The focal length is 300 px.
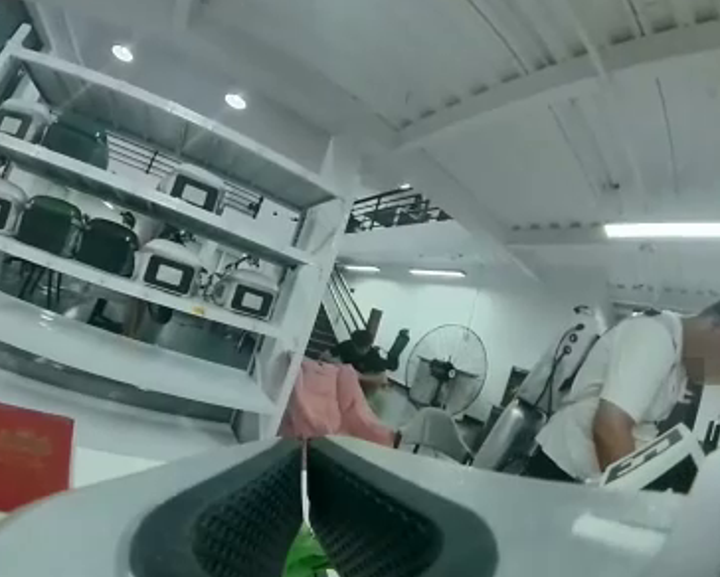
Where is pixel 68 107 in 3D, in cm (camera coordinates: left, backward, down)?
(165.1, -107.1, -110.3)

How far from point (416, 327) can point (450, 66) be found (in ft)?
16.131

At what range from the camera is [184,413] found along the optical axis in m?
1.725

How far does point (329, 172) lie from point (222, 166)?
2.968 ft

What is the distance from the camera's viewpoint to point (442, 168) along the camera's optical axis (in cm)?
298.1

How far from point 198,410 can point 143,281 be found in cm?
110.2

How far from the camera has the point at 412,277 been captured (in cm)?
659.7

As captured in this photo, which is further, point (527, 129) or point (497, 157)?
point (497, 157)

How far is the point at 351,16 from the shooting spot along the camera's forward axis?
1508 millimetres

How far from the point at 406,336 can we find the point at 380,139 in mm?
4280

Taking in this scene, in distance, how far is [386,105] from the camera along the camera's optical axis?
2309 millimetres

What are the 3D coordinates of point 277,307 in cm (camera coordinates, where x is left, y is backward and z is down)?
(57.5, -203.5, 13.3)

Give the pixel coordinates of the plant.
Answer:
[305, 566]

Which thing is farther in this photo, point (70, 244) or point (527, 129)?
point (527, 129)

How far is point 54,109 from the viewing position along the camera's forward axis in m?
1.047

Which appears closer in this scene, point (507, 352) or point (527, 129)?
point (527, 129)

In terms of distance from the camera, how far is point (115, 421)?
128.5 cm

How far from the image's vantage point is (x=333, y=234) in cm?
171.3
